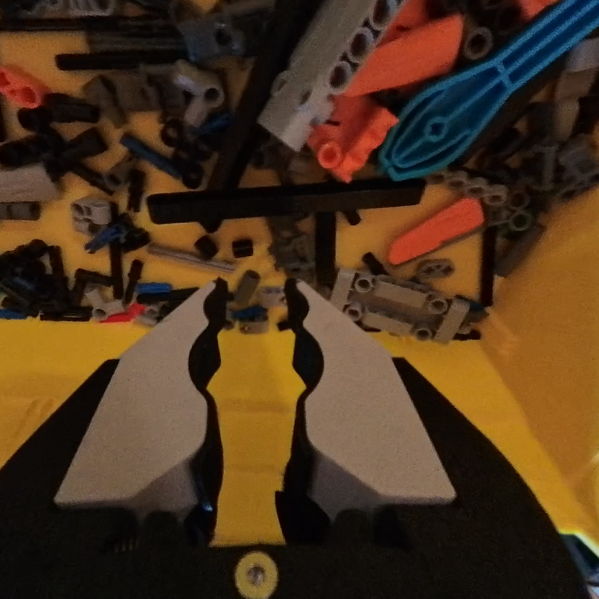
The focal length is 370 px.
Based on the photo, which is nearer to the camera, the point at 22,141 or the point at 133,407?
the point at 133,407

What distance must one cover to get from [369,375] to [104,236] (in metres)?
0.120

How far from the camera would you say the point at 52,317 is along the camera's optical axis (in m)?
0.170

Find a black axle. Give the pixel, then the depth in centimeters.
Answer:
(284, 202), 14.0 centimeters

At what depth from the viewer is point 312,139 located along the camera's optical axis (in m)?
0.127

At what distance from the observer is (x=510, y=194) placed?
5.98 inches

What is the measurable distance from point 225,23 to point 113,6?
0.034 meters

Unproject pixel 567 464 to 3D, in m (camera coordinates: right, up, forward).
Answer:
(0.097, -0.062, 0.146)

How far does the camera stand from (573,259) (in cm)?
14.9

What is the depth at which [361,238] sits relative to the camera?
0.165m

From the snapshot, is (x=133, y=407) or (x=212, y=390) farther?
(x=212, y=390)

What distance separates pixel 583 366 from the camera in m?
0.143

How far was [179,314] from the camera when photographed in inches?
4.28

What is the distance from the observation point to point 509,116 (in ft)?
0.439

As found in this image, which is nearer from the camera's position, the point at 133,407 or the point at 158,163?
the point at 133,407

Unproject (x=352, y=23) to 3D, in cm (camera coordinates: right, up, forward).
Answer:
(1.2, 6.6, 9.5)

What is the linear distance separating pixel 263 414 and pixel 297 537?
0.148 ft

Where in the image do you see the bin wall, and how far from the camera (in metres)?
[587,353], 0.142 metres

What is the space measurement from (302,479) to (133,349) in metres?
0.054

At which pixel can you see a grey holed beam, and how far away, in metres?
(371,21), 0.095 metres
